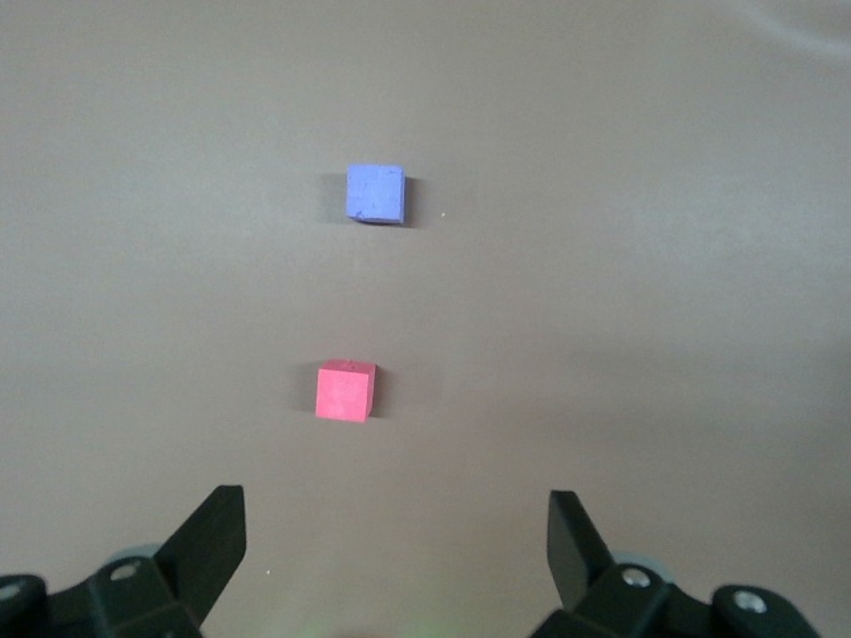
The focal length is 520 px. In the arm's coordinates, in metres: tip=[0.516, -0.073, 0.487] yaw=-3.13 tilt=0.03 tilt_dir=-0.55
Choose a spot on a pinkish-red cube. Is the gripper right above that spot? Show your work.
Pinkish-red cube: at (347, 382)
Going straight down, the gripper lands at: (431, 345)
Offset right in the picture ~ -0.097 m
Offset up in the picture ~ -0.036 m
Picture right, in the arm's axes = (cos(yaw), sin(yaw)) = (cos(-3.13), sin(-3.13)) = (-1.000, -0.012)
Picture up, in the arm's axes = (-sin(yaw), cos(yaw)) = (0.012, -1.000)
Move = offset right * picture right + offset up * picture up = -0.097 * (-1.000, -0.012) + (-0.036) * (0.012, -1.000) = (0.097, 0.037) m
New position = tip + move = (0.516, -0.073) + (0.097, 0.037) = (0.613, -0.036) m
Distance to move = sqrt(0.097**2 + 0.037**2) = 0.104 m
Lined up (within 0.02 m)? 0.104 >= 0.02, so no
